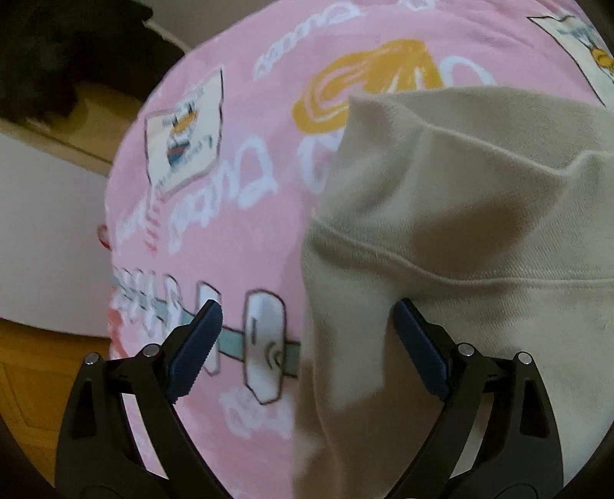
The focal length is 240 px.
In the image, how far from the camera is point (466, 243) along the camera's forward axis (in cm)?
9.3

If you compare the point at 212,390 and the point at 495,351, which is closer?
the point at 495,351

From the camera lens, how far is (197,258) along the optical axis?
0.193 m

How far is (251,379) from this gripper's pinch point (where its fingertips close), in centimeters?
7.4

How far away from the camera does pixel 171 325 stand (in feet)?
0.657

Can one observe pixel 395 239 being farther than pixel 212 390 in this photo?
No

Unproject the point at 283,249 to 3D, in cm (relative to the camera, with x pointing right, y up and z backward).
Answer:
(-1.6, -0.5, -14.9)

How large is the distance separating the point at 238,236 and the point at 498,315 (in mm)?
172

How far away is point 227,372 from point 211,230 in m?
0.117

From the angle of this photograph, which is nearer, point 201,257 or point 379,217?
point 379,217

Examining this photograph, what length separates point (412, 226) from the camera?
4.12 inches

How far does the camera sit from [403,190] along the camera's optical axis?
0.366 ft

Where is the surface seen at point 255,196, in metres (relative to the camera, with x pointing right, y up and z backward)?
(-0.039, 0.033, -0.169)

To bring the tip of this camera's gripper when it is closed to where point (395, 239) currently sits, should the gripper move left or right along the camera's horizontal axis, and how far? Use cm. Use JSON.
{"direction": "right", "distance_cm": 4.2}

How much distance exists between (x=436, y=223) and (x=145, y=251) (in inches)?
12.90

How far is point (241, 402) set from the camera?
0.466 ft

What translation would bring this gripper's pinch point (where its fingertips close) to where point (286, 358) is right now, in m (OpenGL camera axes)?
(-0.014, -0.037, -0.002)

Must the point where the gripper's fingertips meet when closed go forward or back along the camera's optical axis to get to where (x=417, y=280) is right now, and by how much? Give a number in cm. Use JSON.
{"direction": "back", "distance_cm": 2.6}

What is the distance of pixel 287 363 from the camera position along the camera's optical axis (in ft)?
0.431

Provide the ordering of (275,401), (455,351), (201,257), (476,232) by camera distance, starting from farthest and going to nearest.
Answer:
1. (201,257)
2. (275,401)
3. (476,232)
4. (455,351)

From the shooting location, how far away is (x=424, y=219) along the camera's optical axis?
0.335 ft

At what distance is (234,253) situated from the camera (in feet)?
0.555

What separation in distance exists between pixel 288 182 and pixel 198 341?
4.48 inches

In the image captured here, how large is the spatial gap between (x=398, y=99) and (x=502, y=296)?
0.418 ft

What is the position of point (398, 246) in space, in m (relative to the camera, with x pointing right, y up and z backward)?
(0.043, -0.002, -0.108)

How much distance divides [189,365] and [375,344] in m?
0.088

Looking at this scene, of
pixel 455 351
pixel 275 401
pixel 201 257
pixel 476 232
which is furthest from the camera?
pixel 201 257
